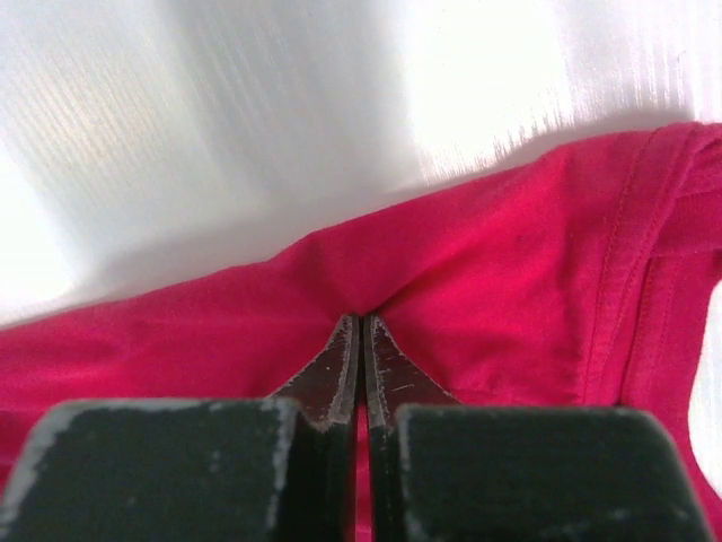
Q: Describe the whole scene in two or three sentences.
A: A piece of red fabric with stitched seams lies on a pale, shiny surface that shows streaky reflections. Two dark gripper fingers reach in from the bottom of the view, with their narrow tips together over the fabric.
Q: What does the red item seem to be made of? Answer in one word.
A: Fabric
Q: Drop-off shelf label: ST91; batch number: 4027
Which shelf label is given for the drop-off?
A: Shelf ST91
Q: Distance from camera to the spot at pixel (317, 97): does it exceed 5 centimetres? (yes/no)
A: Yes
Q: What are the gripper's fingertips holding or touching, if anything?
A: They appear to be pinching a bit of the red cloth.
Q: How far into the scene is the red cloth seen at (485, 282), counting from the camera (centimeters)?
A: About 13.8 centimetres
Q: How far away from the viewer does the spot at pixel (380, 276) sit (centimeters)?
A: About 14.0 centimetres
